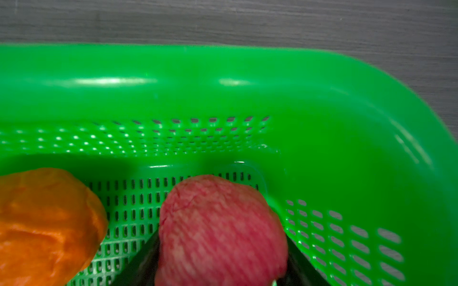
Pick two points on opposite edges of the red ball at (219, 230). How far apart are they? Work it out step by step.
Real span ≈ 5.9 cm
Opposite edges: (158, 230), (283, 230)
Span in pixels = 283 − 158 = 125 px
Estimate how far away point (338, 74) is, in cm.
5.4
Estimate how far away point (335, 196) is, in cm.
8.4
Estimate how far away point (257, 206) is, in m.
0.074
